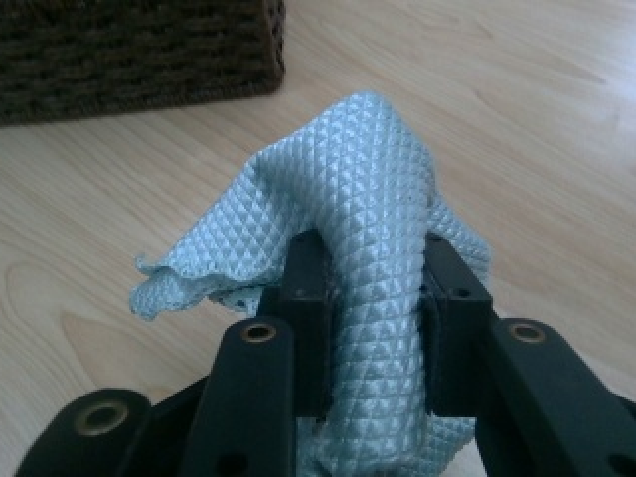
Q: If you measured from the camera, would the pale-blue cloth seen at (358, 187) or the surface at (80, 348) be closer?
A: The pale-blue cloth seen at (358, 187).
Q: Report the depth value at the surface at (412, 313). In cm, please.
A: 7.8 cm.
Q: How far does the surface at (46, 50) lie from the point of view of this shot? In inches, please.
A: 8.6 in.
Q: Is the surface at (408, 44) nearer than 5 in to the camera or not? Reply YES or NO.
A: NO.
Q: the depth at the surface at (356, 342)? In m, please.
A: 0.078 m.
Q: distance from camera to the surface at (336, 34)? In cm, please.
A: 28.1 cm.
